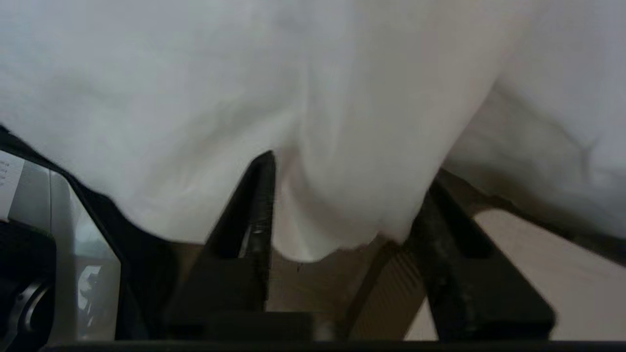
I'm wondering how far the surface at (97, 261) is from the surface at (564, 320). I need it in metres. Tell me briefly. 0.562 m or so.
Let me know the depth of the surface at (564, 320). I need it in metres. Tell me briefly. 0.195 m.
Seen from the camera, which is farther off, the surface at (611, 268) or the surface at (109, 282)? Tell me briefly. The surface at (109, 282) lies farther out.
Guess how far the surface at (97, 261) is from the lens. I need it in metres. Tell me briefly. It's roughly 0.478 m from the lens.
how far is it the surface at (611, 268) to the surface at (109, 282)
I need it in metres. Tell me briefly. The distance is about 0.586 m.
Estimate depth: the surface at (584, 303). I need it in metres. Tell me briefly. About 0.195 m.
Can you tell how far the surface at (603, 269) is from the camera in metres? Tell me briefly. Its depth is about 0.195 m.
